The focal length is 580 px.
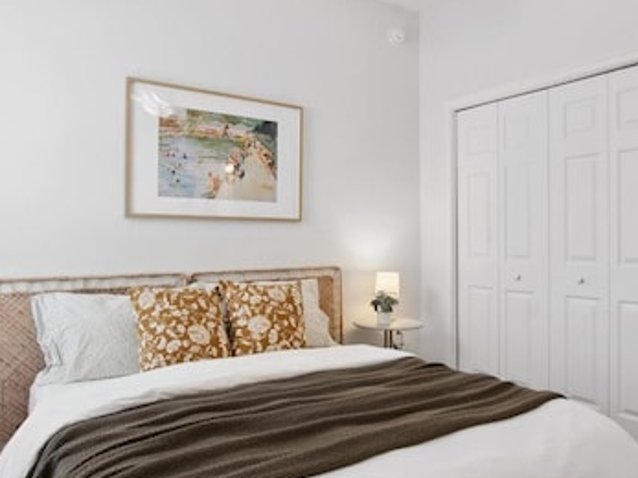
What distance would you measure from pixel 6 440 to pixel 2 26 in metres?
1.90

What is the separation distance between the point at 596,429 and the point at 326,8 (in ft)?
10.1

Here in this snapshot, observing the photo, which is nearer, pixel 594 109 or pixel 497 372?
pixel 594 109

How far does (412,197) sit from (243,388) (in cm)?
238

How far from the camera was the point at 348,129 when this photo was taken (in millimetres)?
3929

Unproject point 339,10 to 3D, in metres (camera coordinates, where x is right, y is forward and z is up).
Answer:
(0.15, 3.88, 1.53)

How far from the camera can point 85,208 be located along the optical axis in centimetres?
303

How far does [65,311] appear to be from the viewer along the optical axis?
2.70 meters

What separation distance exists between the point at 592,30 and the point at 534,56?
0.39 m

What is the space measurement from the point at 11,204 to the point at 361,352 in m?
1.77

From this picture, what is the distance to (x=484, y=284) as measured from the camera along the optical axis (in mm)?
3790

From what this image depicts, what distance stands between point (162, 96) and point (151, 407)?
71.8 inches

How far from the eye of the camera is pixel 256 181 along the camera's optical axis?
139 inches

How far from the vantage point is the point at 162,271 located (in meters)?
3.24

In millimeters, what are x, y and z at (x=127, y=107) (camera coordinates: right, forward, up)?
(-981, 3131, 686)

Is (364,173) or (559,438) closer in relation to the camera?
(559,438)

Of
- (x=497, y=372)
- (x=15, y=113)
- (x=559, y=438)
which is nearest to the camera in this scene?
(x=559, y=438)

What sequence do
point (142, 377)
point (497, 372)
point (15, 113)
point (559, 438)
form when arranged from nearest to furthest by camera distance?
point (559, 438) → point (142, 377) → point (15, 113) → point (497, 372)

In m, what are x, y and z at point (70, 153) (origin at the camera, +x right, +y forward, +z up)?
(-1.21, 3.00, 0.42)

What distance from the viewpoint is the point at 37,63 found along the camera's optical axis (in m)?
2.92

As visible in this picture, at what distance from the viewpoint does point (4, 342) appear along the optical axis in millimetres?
2783

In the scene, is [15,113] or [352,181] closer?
[15,113]

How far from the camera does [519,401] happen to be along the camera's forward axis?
1990 millimetres
